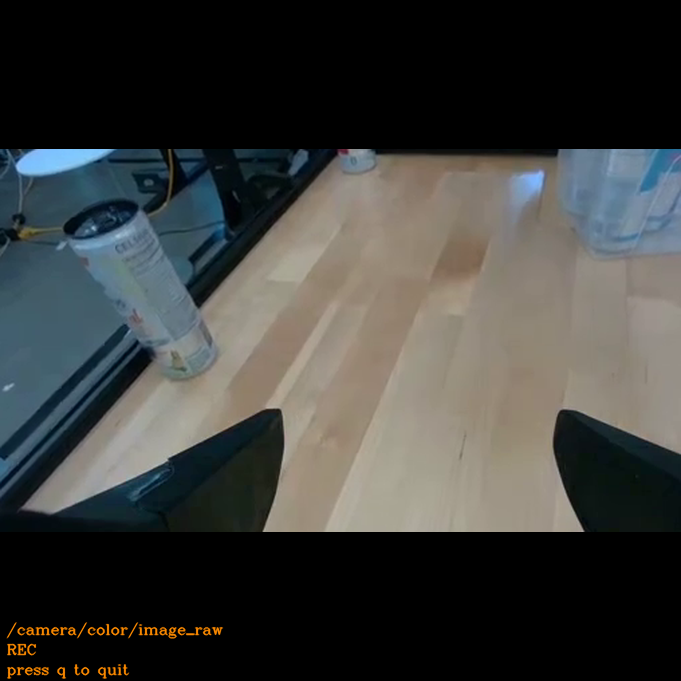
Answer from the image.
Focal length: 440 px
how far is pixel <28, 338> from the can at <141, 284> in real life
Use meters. About 2.150 metres
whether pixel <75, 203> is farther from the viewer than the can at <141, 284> Yep
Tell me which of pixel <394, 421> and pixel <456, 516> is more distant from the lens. Pixel <394, 421>
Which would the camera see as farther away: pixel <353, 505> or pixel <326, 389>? Pixel <326, 389>
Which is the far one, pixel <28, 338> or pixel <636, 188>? Pixel <28, 338>
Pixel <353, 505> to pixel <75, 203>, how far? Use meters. About 3.443 metres
